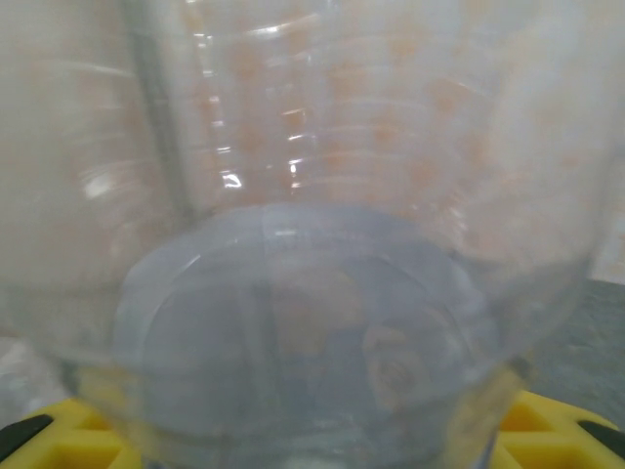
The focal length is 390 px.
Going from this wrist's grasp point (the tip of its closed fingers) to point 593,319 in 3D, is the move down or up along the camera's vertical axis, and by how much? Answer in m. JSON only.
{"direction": "down", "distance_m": 0.100}

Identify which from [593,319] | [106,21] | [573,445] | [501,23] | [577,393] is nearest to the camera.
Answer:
[573,445]

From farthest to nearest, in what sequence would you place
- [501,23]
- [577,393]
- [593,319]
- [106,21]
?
[593,319] > [577,393] > [106,21] > [501,23]

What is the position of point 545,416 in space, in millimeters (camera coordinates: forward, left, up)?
(64, -40, -31)

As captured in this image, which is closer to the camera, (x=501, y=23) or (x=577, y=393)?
(x=501, y=23)

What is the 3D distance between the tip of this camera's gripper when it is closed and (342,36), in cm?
49.9

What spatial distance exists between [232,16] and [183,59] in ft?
0.35

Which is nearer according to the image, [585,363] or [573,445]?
[573,445]

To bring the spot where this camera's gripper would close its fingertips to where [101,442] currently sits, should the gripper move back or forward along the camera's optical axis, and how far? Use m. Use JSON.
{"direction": "back", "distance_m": 0.035}

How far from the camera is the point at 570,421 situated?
0.206 ft

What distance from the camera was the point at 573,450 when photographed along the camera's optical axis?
56 millimetres

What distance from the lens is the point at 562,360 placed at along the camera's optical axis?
0.56 m

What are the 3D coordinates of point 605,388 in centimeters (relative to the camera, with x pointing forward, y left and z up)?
(53.0, -41.5, -21.3)

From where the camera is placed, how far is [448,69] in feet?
1.66

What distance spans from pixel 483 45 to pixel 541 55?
7.0 cm

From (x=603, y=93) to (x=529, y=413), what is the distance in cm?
56.7

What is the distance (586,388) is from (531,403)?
602 mm

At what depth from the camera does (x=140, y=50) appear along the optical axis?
53.2 centimetres

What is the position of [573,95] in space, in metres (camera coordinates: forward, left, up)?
(0.490, -0.343, 0.181)

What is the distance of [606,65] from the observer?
455 mm

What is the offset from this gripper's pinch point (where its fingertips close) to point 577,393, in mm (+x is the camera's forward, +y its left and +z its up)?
(428, -369, -182)

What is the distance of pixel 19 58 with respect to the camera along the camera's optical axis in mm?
389

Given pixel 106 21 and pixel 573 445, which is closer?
pixel 573 445

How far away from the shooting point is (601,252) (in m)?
0.63

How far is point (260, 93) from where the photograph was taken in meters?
0.58

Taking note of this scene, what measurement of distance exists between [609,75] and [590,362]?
39.3cm

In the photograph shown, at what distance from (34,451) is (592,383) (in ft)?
2.21
